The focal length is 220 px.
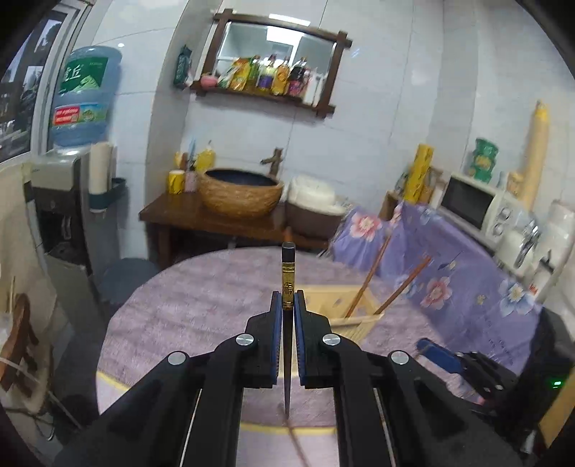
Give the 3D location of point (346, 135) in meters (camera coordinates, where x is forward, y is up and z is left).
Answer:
(1.141, 0.609, -0.336)

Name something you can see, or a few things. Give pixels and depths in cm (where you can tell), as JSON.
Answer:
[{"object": "gold band", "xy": [288, 284]}, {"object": "cream utensil basket", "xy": [345, 309], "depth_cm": 36.1}, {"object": "water dispenser", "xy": [71, 201]}]

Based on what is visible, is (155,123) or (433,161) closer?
(155,123)

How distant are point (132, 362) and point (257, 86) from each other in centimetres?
117.3

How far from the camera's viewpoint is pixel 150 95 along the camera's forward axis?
585 millimetres

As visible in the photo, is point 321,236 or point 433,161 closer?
point 321,236

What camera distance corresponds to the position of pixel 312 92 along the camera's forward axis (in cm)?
93.9

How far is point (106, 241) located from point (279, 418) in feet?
3.108

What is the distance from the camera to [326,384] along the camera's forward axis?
0.221 feet

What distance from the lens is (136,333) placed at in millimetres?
314

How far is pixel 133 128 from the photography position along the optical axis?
632 millimetres

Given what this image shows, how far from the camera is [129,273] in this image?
2.549ft

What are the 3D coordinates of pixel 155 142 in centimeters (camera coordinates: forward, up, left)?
(73.7, 41.7, 56.0)

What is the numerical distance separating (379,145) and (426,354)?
1304mm

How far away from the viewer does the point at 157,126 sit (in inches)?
27.89

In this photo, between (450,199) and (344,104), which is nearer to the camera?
(450,199)

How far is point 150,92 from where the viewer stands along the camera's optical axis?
580mm

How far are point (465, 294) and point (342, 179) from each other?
0.932m
